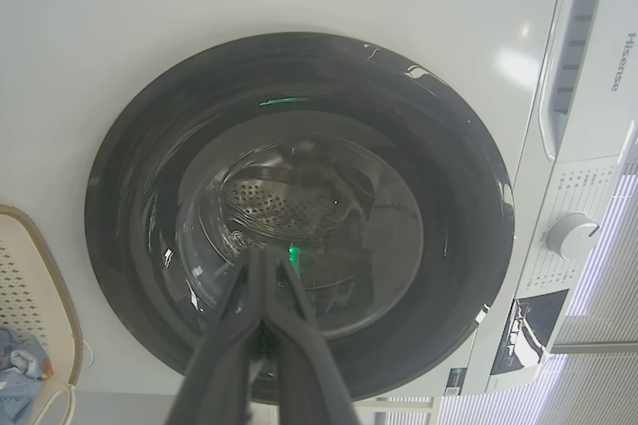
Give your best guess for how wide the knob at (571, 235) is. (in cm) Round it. 5 centimetres
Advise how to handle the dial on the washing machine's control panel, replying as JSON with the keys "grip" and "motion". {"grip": "pinch the dial lightly on opposite sides of its rim", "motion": "rotate it gently about its axis without pulling it outward"}
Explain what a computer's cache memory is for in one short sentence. It keeps frequently used data close to the processor so it can be reached faster.
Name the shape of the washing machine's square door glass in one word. Round
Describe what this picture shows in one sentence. A gripper is held in front of the closed round door of a white front-loading washing machine, with part of a basket holding blue cloth at the left edge.
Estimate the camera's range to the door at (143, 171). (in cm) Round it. 42 centimetres
